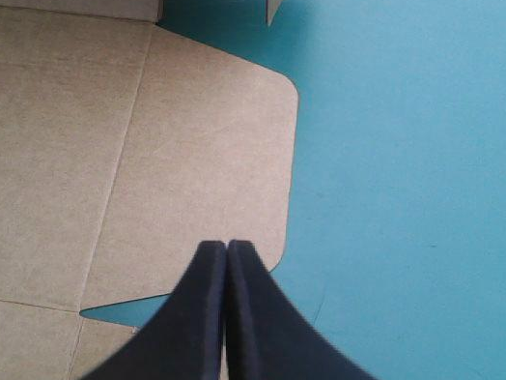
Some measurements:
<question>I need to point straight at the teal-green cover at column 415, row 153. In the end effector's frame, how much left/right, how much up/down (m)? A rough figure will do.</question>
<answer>right 0.11, then down 0.02</answer>
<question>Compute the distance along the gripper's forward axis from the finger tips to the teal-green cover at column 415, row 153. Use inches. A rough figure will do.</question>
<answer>6</answer>
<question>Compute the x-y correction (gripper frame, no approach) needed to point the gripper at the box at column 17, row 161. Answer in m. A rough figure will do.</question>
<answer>left 0.12, then down 0.03</answer>
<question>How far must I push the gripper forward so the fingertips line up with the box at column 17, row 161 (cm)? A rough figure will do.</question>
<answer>15</answer>
